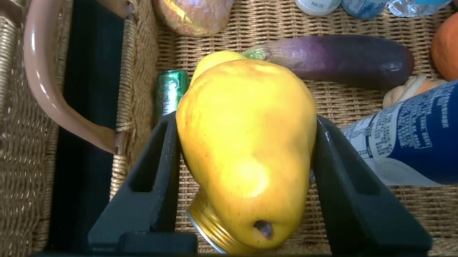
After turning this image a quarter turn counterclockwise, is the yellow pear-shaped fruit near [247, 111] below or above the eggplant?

below

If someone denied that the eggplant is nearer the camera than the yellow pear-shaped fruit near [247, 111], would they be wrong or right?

right

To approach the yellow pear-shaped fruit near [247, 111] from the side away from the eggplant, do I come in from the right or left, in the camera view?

left

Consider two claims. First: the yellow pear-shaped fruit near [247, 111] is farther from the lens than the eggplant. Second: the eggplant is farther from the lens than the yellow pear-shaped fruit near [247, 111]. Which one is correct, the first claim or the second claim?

the second claim

